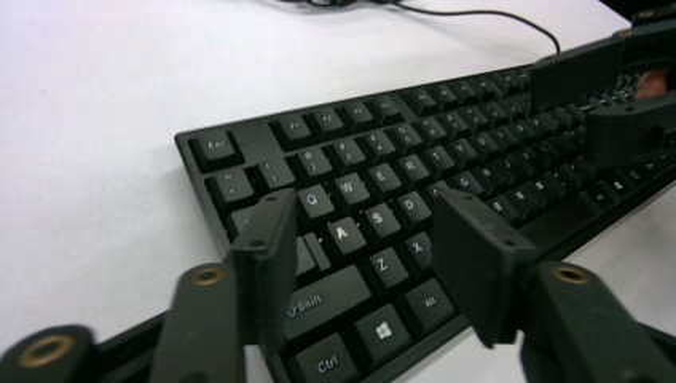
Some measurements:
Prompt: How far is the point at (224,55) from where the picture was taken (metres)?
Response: 0.219 meters

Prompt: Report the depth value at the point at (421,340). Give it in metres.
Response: 0.132 meters

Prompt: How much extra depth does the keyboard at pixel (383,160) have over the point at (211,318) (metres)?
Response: 0.118 meters

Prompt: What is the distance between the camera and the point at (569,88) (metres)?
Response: 0.178 meters

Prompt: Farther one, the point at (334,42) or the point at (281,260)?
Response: the point at (334,42)

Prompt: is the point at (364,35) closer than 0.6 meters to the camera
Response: yep

